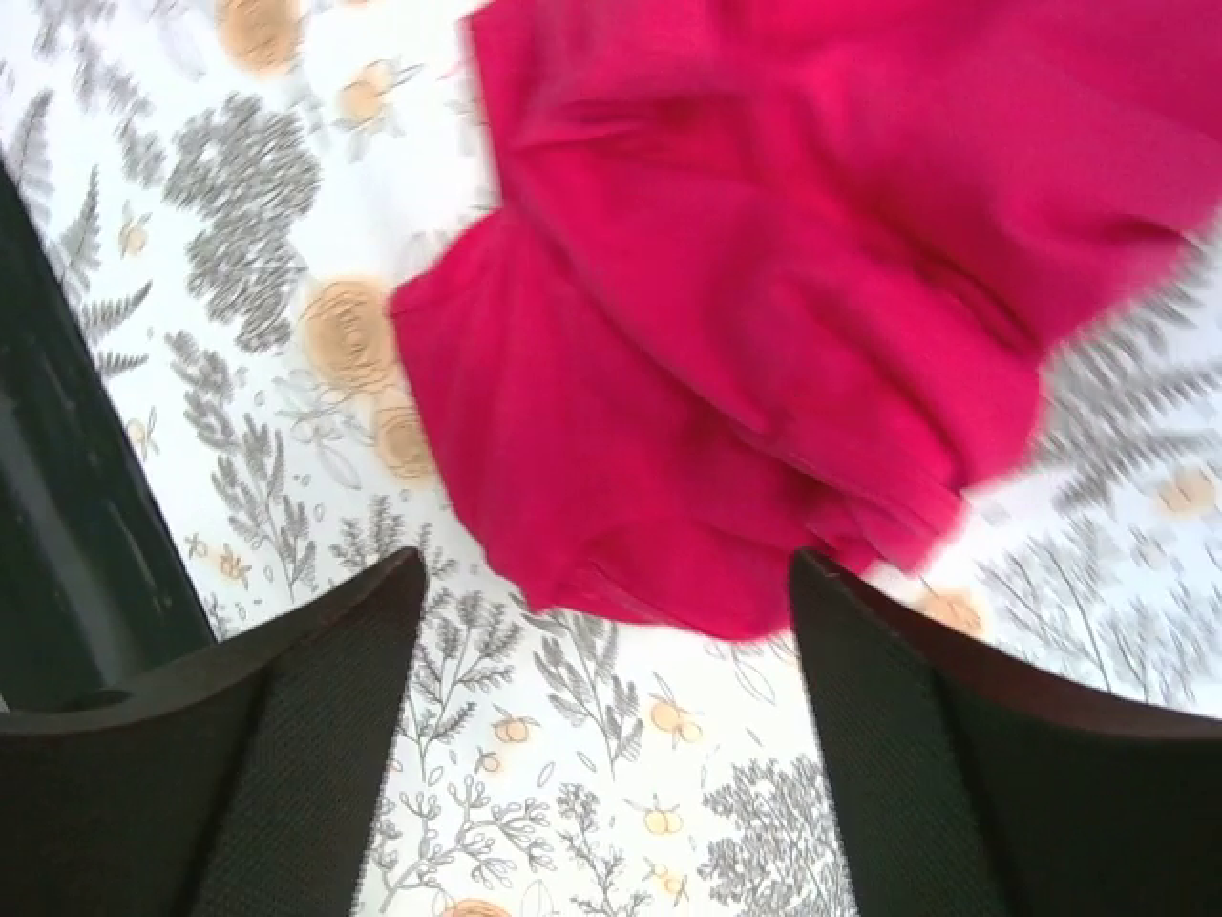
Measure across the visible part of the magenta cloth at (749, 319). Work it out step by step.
Physical size ~ 19.3 cm
Opposite edges: (394, 319), (1091, 319)
Apparent size = 1091 - 394 = 697 px
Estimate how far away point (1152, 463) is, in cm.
22.9
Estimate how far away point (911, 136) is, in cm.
17.5
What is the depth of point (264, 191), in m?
0.258
